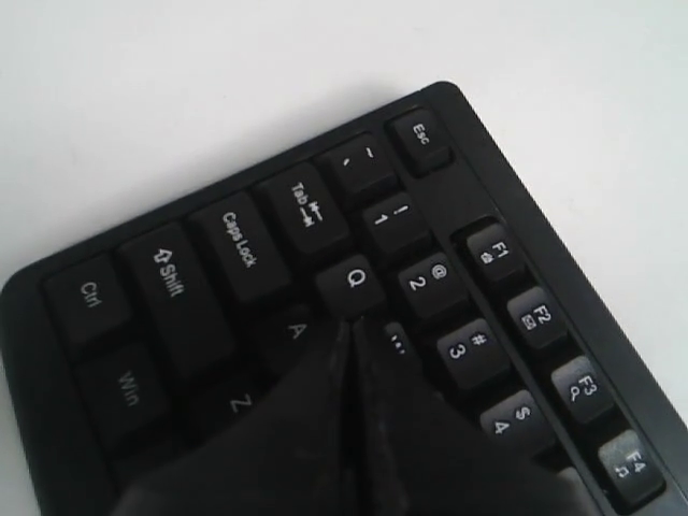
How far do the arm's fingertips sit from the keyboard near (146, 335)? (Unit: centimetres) Looks like 5.0 cm.
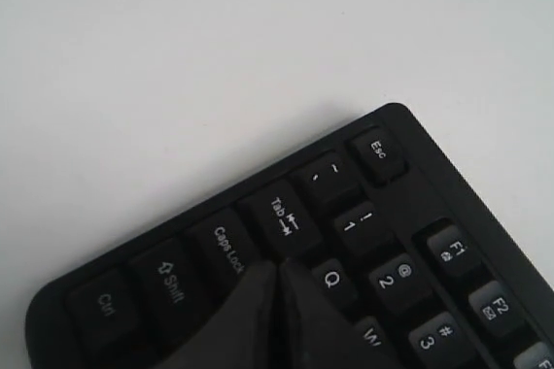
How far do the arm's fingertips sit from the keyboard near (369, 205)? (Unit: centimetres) Looks like 4.8 cm.
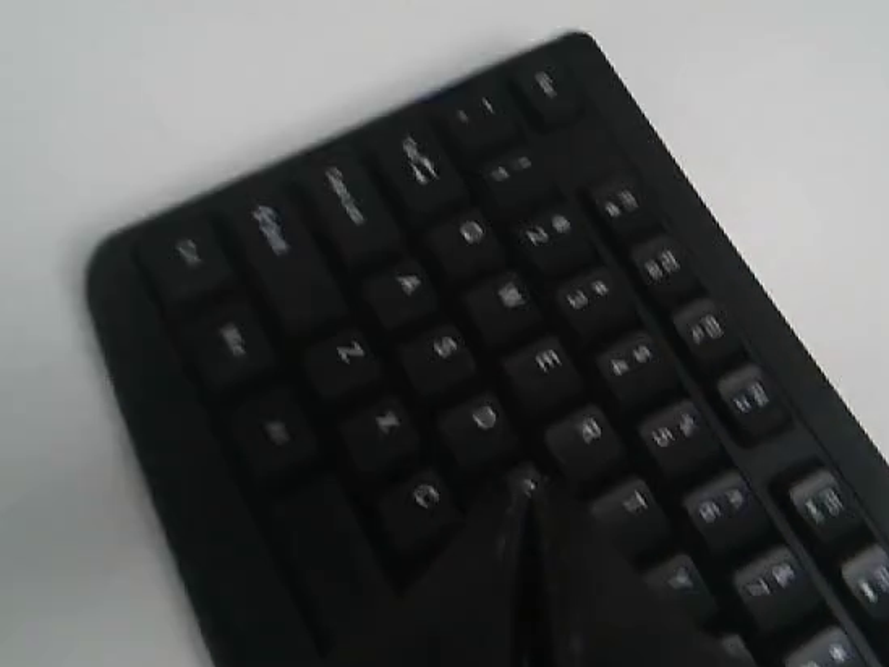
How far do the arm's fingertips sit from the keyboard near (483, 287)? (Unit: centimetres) Looks like 8.2 cm.
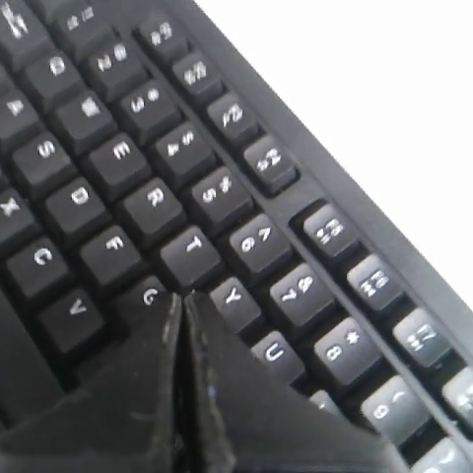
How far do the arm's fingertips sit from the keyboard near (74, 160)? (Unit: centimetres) Looks like 7.1 cm.
